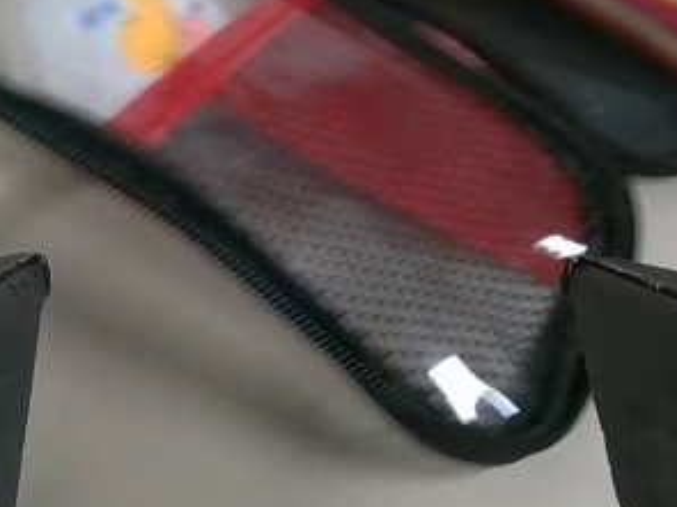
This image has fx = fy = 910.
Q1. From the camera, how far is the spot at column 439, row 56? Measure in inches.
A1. About 10.2 inches from the camera.

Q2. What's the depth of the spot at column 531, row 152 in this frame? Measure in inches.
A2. Somewhere near 9.9 inches.

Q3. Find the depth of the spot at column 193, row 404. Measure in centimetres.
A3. Depth: 18.8 centimetres.

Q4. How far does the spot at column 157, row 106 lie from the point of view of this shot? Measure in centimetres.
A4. About 20.5 centimetres from the camera.

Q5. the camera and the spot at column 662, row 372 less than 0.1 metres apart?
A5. Yep

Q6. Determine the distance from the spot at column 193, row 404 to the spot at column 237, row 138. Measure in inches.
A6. That's roughly 2.5 inches.

